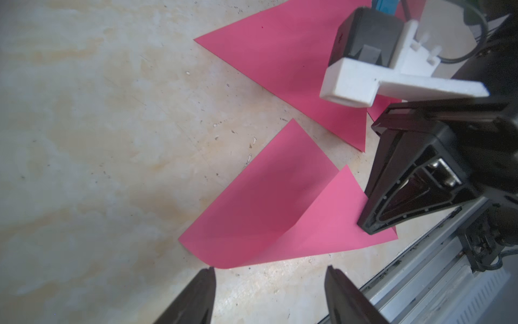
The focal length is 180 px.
**The paper at (276, 45): how far above or below the gripper axis, as the wrist camera sees it, in centimetres? Answer in a sentence.**
Go 11.6 centimetres up.

**how far left-right is the paper at (276, 45) relative to the hand
Give it in centimetres. Tell me briefly.**
Approximately 1.8 centimetres to the right.

**What's the approach-axis offset to the paper at (276, 45) from the fingertips, in centimetres? Tell me briefly.**
Looks like 22.8 centimetres.

